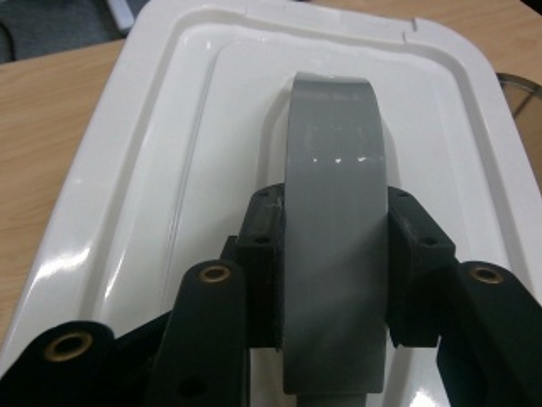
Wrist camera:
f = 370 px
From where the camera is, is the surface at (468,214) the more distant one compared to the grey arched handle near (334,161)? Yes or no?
Yes.

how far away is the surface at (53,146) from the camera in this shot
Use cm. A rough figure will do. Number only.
34

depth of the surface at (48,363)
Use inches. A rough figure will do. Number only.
2

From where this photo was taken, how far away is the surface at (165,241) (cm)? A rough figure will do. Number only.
12

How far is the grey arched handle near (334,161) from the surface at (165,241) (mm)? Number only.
59

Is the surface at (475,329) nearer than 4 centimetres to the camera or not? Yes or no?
No.

